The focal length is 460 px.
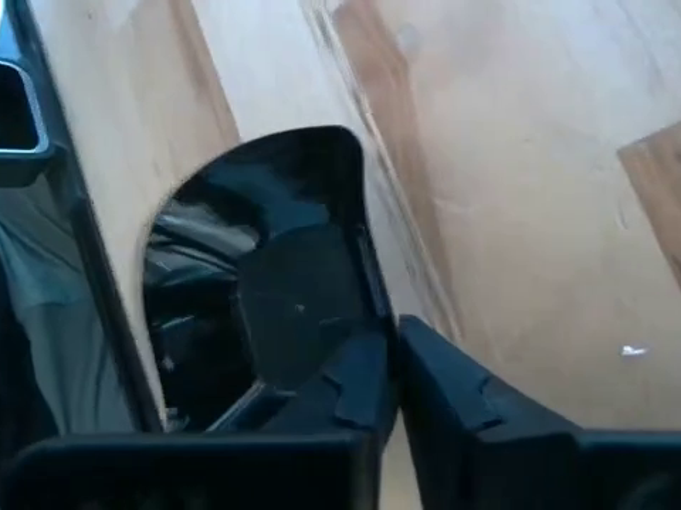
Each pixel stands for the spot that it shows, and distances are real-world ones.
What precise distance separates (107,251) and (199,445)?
190mm

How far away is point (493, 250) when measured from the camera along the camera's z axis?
10.2 centimetres

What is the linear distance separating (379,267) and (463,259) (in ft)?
0.067

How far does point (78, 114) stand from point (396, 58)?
158mm

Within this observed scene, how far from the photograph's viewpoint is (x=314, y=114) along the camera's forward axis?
0.127 metres

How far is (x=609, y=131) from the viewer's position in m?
0.086

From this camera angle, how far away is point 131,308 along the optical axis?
194 mm

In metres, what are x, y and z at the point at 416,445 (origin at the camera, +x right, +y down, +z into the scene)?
(0.014, 0.036, 0.086)

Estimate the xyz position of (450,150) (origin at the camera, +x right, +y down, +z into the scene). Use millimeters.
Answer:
(25, -24, 105)

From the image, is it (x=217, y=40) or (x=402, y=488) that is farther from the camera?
(x=217, y=40)

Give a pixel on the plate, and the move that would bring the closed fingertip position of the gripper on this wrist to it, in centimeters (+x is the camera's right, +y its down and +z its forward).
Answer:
[243,269], offset (-3.9, -1.5, 1.6)

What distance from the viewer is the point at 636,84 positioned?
0.083 m

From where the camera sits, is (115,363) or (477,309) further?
(115,363)

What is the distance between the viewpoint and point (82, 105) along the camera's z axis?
19.9 centimetres

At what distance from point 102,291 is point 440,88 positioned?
160 mm

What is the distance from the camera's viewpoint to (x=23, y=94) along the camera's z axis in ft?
0.623

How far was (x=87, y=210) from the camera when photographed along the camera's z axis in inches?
7.89

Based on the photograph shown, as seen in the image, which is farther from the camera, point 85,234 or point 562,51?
point 85,234
